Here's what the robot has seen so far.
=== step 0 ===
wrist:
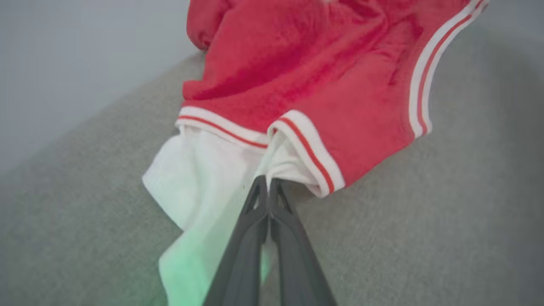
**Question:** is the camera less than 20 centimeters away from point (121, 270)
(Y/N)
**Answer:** Y

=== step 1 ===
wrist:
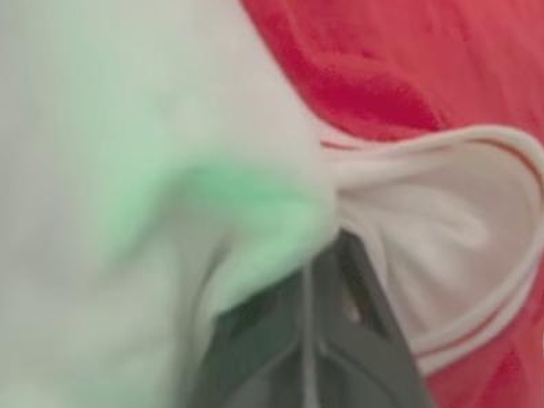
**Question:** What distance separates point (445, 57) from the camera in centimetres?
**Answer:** 15.8 centimeters

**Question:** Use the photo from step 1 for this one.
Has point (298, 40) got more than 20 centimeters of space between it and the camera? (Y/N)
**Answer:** N

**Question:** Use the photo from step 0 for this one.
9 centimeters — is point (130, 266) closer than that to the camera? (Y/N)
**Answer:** N

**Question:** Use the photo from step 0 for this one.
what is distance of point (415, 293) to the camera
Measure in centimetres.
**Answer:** 12.4 centimeters

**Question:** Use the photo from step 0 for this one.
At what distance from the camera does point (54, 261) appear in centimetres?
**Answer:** 12.5 centimeters

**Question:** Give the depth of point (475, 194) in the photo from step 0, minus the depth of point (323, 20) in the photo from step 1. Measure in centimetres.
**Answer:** 3.1 centimeters

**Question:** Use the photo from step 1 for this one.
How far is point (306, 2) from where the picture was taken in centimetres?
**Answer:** 12.6 centimeters

